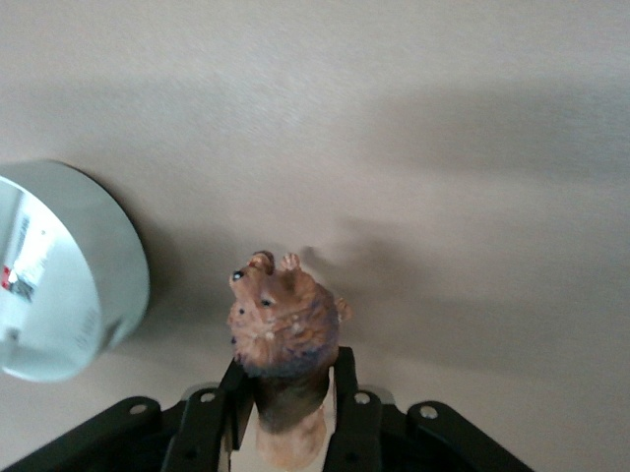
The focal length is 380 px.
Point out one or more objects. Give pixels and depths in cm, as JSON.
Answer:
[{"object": "lion statue", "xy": [285, 344], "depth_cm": 10.4}]

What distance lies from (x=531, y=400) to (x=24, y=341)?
264 mm

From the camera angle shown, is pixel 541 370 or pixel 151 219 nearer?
pixel 541 370

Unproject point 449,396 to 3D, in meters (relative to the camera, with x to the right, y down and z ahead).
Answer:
(0.067, 0.080, 0.193)

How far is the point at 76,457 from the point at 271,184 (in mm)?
125

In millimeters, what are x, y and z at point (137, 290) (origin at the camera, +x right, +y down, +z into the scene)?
(-98, 27, 205)

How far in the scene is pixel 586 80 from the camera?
139 millimetres

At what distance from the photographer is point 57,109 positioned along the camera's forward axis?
194 mm

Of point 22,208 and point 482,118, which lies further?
point 22,208

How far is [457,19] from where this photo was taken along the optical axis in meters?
0.143

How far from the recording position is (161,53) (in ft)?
0.567

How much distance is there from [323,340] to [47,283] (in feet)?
0.503

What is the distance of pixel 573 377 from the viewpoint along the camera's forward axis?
0.175 meters

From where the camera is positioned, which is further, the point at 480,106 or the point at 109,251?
the point at 109,251

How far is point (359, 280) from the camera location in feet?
0.607

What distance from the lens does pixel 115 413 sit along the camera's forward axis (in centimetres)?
10.7

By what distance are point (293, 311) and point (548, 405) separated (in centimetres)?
15.3

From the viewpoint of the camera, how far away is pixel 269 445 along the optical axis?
0.140 metres
